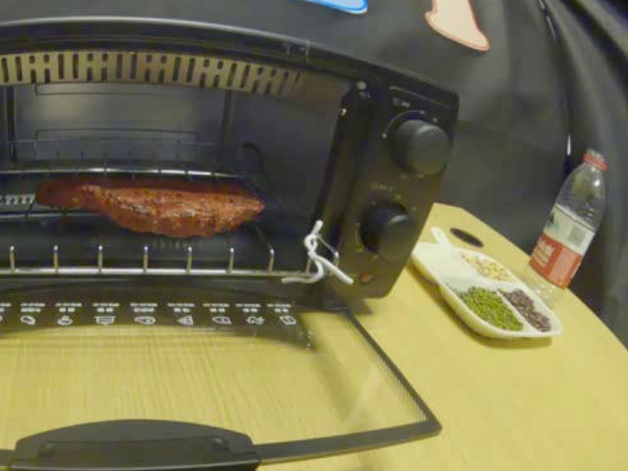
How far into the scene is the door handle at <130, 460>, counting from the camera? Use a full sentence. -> From the viewpoint of this photo, the door handle at <130, 460> is 11.2 centimetres away.
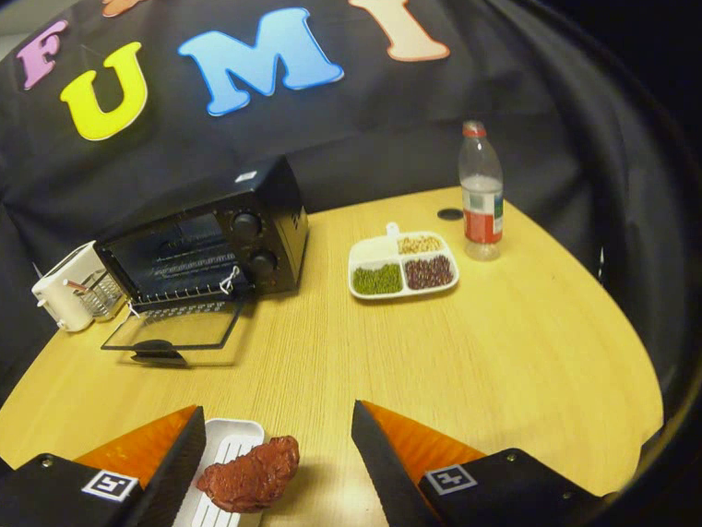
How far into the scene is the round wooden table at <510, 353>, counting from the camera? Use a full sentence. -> From the viewpoint of this photo, the round wooden table at <510, 353> is 26.7 centimetres away.
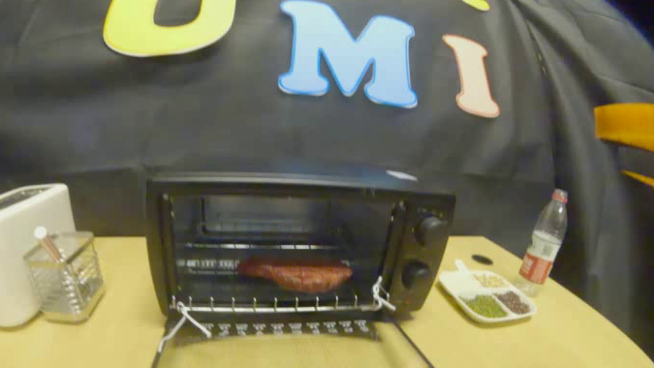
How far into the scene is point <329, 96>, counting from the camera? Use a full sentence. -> From the viewpoint of this photo, point <329, 96> is 70.5 centimetres away.
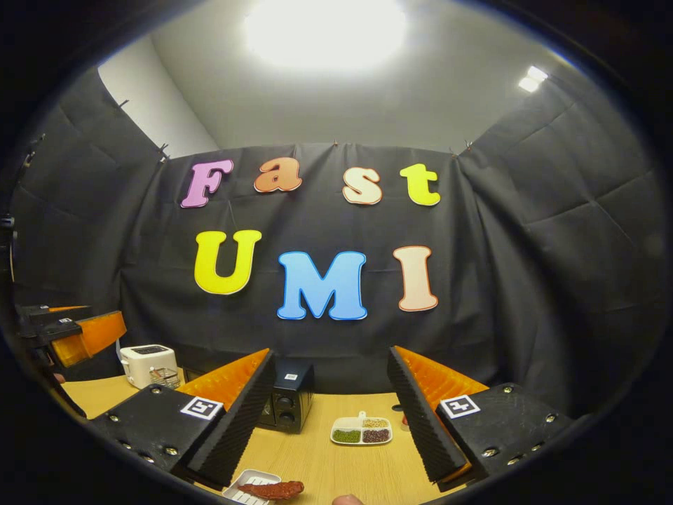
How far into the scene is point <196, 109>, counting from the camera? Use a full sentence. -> From the viewpoint of this photo, point <196, 109> is 157.0 centimetres away.
